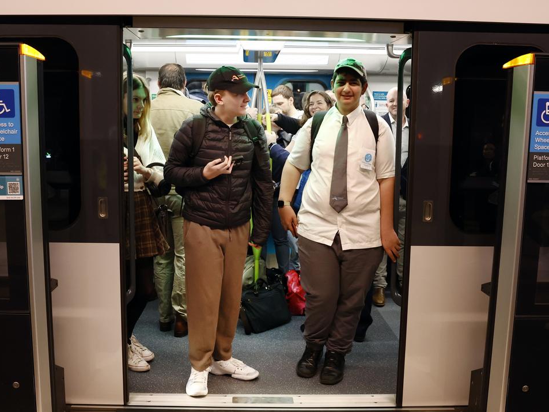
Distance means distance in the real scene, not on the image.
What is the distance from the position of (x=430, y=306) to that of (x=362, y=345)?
114cm

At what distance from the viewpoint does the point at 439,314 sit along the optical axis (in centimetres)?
265

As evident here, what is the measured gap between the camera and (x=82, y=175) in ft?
8.07

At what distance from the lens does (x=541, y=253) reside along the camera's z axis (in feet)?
7.27

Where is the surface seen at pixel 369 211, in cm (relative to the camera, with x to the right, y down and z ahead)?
(55, 3, 287)

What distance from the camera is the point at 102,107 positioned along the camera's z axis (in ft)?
7.94

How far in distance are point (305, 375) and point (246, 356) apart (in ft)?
1.63

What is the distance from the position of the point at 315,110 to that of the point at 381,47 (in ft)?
4.40

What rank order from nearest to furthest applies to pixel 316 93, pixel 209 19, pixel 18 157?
1. pixel 18 157
2. pixel 209 19
3. pixel 316 93

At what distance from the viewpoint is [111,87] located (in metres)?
2.41

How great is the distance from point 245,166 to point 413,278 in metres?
1.09

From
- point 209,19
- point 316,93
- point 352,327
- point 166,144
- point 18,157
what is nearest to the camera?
point 18,157

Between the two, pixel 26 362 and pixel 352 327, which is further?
pixel 352 327

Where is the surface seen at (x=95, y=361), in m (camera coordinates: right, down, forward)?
(-0.95, 0.83, 2.61)

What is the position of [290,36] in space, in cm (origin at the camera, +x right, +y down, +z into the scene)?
(8, -90, 261)

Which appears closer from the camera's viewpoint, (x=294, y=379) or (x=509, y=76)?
(x=509, y=76)

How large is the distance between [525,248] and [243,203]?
143 cm

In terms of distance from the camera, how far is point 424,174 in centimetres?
253

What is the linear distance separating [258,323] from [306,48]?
2904 mm

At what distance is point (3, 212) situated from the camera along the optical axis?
6.77 feet

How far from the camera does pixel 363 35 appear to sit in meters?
2.58

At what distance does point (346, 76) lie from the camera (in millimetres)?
2831
